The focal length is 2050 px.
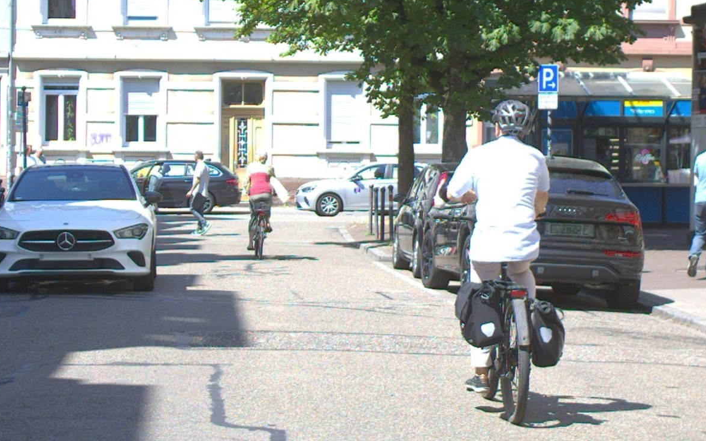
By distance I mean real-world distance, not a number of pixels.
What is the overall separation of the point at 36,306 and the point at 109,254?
73.4 inches

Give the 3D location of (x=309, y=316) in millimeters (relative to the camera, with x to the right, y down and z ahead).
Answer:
(-391, 849, 18297)

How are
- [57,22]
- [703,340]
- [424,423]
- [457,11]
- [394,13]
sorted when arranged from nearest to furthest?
[424,423]
[703,340]
[457,11]
[394,13]
[57,22]

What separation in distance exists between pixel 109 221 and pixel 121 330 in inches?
193

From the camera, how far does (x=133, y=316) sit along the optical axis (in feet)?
59.7

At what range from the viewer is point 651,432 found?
11.5 meters

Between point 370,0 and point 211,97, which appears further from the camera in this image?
point 211,97

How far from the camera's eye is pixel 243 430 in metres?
11.1

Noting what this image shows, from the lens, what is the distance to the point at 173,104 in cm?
6047

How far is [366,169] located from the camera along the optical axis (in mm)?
60666

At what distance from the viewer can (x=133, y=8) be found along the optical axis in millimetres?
60155

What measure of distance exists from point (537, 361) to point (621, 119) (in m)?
30.8

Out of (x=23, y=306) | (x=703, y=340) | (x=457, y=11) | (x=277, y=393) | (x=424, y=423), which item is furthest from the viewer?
(x=457, y=11)

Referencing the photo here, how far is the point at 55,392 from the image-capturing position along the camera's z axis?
42.1 ft

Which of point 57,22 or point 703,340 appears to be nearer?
point 703,340

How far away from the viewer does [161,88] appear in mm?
60415

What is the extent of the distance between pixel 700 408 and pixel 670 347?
4.35 meters

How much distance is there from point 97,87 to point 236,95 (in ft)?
13.6

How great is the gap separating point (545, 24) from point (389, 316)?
1524cm

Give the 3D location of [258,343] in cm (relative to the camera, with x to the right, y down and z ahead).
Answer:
(-74, 96, 1603)

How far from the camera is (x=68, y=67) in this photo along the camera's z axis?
59999 millimetres

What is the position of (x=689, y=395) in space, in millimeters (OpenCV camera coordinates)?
(2221, 1149, 13672)
